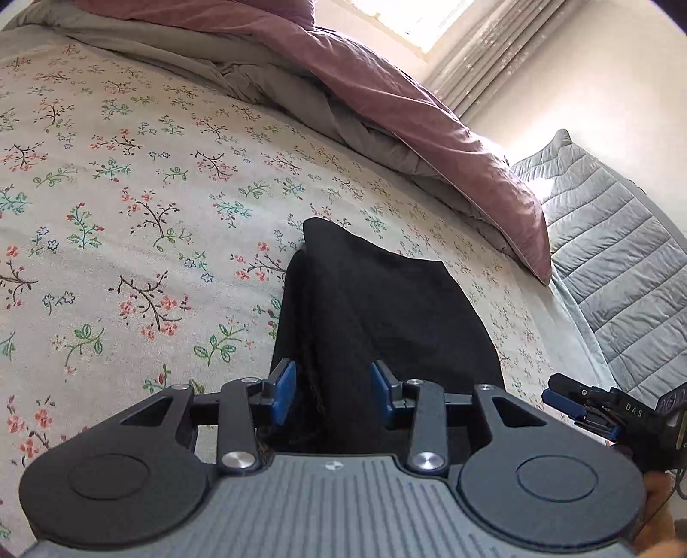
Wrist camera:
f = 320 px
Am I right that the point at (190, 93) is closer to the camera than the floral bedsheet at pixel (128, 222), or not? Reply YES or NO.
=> NO
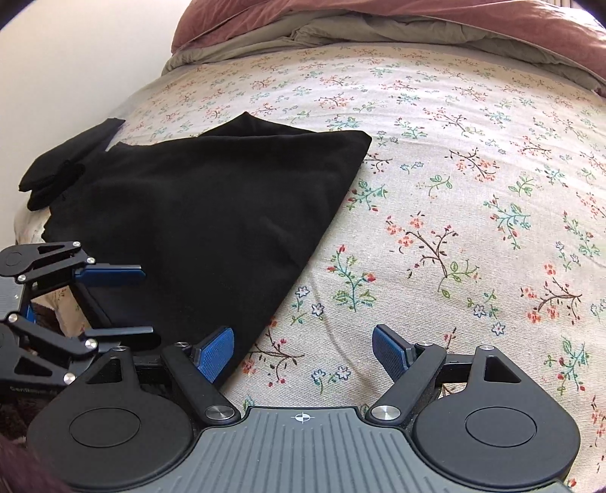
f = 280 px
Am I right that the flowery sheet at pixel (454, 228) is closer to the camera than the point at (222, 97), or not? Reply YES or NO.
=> YES
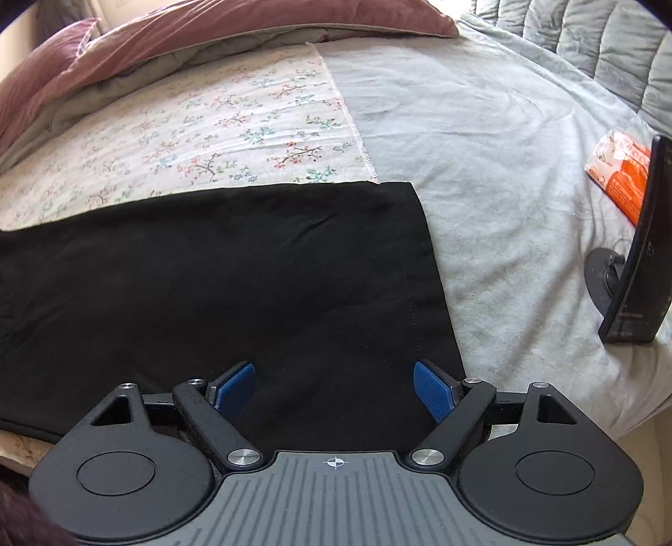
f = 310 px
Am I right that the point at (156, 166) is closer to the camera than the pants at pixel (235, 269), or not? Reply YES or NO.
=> NO
